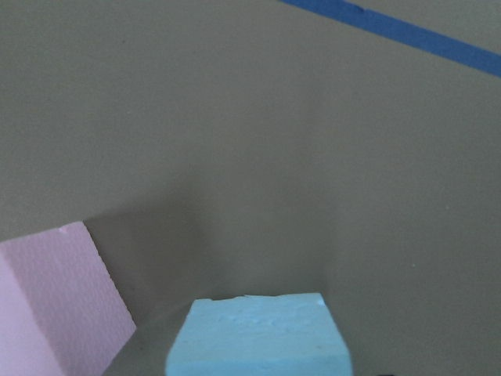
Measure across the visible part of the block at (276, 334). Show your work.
True size: about 6.2 cm
Edge pixels: (178, 334), (340, 334)
Apparent size = 340 - 178 = 162 px
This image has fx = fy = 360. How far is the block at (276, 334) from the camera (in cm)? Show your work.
Distance = focal length * true size / apparent size = 360 * 6.2 / 162 = 13.8 cm
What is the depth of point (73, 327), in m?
0.132
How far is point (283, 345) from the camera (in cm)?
12.7
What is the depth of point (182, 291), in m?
0.178
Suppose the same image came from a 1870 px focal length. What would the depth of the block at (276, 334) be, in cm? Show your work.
Distance = focal length * true size / apparent size = 1870 * 6.2 / 162 = 71.6 cm
